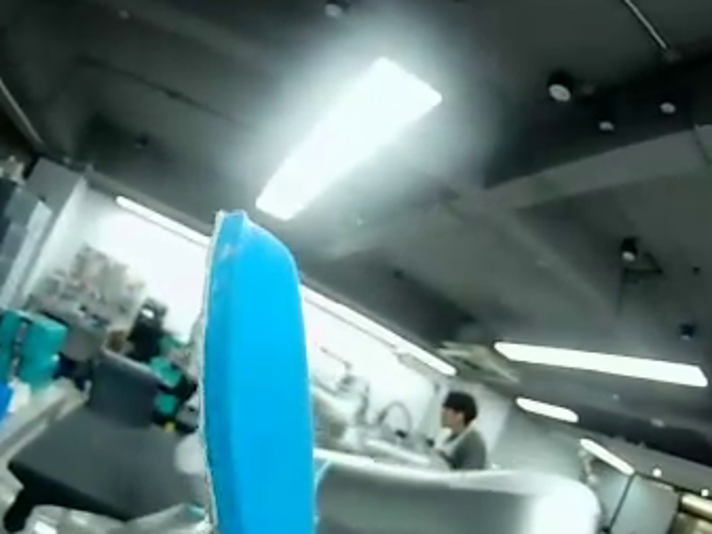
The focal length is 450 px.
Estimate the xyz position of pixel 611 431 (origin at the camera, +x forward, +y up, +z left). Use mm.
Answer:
(5365, -2098, -3767)

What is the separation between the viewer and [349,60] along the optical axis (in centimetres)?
276.6

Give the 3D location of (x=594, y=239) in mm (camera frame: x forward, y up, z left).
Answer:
(3322, 310, -1964)

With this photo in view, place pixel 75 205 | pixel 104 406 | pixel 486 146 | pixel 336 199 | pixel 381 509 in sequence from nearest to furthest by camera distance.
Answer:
pixel 381 509 < pixel 104 406 < pixel 486 146 < pixel 336 199 < pixel 75 205

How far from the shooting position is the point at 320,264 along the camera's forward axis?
539.6cm

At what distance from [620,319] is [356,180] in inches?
108.80

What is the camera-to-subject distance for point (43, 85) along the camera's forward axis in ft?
12.592

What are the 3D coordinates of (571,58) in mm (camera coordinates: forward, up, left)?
(2015, 1160, -1170)

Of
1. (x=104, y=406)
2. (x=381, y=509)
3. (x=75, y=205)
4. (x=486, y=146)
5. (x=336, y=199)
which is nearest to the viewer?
(x=381, y=509)

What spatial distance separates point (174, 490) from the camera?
1.404 meters

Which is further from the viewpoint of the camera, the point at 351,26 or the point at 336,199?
the point at 336,199

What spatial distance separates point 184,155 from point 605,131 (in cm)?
423.4

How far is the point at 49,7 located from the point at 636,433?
8.424 metres

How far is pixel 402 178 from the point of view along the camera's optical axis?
3643 millimetres

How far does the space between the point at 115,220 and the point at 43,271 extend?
111.3 centimetres

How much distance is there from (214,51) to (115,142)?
2.883m

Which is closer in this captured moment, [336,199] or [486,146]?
[486,146]

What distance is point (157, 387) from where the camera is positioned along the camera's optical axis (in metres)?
2.242

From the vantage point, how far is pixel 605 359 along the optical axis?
392.0cm

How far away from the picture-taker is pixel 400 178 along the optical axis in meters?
3.672

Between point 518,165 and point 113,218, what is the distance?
4.662 metres

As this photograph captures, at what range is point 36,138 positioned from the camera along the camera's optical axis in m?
4.572

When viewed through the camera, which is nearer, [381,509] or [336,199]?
[381,509]
